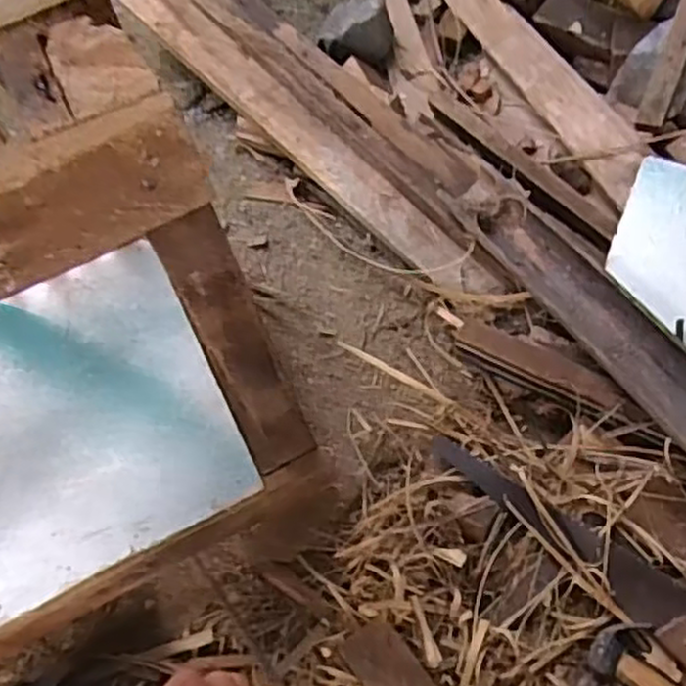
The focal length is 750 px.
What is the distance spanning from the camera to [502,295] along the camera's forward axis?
87.4cm

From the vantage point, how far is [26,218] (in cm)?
35.6

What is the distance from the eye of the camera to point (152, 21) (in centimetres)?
114.5

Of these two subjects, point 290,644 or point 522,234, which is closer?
point 290,644

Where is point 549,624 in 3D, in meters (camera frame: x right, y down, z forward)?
(0.206, 0.282, 0.707)

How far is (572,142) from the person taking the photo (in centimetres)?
94.0

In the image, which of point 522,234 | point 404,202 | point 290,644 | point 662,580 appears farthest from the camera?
point 404,202

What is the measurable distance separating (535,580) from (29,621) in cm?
48.5

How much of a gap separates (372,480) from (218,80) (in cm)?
60.3

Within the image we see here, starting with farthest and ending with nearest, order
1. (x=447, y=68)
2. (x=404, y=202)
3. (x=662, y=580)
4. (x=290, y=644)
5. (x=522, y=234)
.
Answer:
(x=447, y=68)
(x=404, y=202)
(x=522, y=234)
(x=290, y=644)
(x=662, y=580)

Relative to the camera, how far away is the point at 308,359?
0.91m

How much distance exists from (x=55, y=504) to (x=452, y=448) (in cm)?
39.4

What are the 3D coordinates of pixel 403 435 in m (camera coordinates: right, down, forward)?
(0.069, 0.105, 0.833)

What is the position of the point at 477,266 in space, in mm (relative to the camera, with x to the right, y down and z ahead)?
(160, -90, 886)

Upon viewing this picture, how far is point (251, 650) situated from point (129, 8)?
2.975ft

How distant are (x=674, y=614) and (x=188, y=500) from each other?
48.2 centimetres

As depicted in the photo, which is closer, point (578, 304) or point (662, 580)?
point (662, 580)

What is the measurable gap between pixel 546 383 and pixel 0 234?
1.782 feet

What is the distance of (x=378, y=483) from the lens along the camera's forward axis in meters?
0.82

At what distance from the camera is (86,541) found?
71.7 centimetres

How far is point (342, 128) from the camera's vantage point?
1.00 meters

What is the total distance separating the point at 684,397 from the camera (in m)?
0.70

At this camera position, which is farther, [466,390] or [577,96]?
[577,96]
